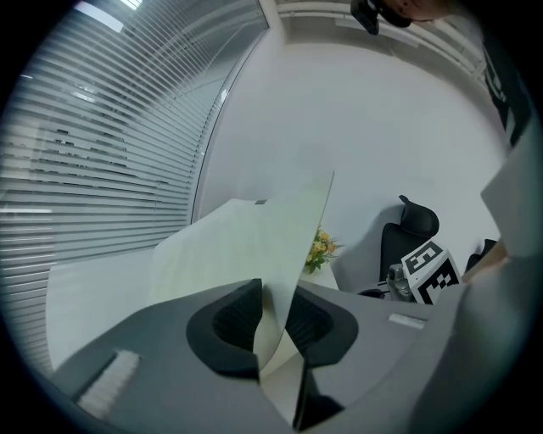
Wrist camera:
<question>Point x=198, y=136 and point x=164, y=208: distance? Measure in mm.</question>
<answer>331 mm</answer>
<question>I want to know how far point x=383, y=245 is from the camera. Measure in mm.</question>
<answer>381 mm</answer>
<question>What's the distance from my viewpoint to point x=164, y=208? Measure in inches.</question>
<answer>15.2 in</answer>
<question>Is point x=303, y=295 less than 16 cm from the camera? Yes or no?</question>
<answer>Yes</answer>
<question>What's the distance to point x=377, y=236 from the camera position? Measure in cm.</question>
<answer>54.1 cm</answer>
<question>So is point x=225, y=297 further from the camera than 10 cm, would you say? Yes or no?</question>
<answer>No</answer>
